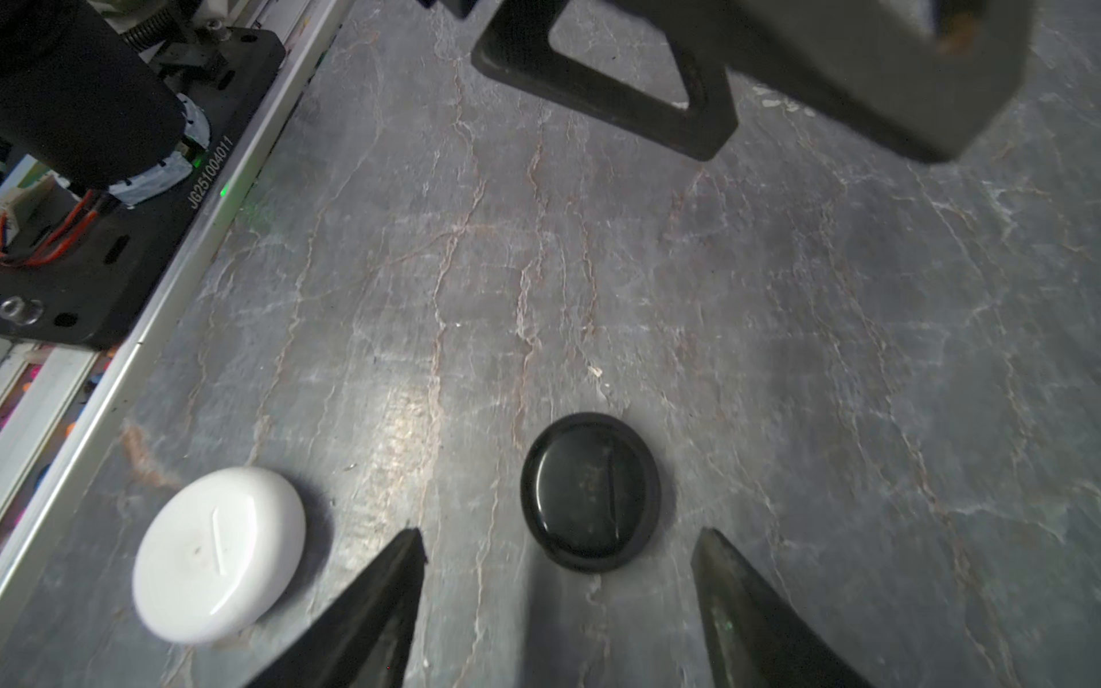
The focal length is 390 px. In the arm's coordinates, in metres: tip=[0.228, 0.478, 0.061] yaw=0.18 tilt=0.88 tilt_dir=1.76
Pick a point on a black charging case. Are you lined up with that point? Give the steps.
Black charging case: pixel (589, 492)
Going straight down, the gripper lands at: (554, 542)
Gap right in the picture ~ 0.012 m
Gap up in the picture ~ 0.014 m
Picture right, in the arm's axes = (cos(yaw), sin(yaw)) = (cos(0.18), sin(0.18)) = (0.984, 0.179)
Picture up, in the arm's axes = (-sin(yaw), cos(yaw)) = (-0.179, 0.984)
Move = gap right * picture right + gap up * picture up = 0.012 * (0.984, 0.179) + 0.014 * (-0.179, 0.984) = (0.009, 0.016) m
Target = tip + move = (0.228, 0.478) + (0.009, 0.016) = (0.237, 0.494) m
Distance to move = sqrt(0.009**2 + 0.016**2) = 0.018 m
Lined up (within 0.02 m)? 0.018 < 0.02, so yes
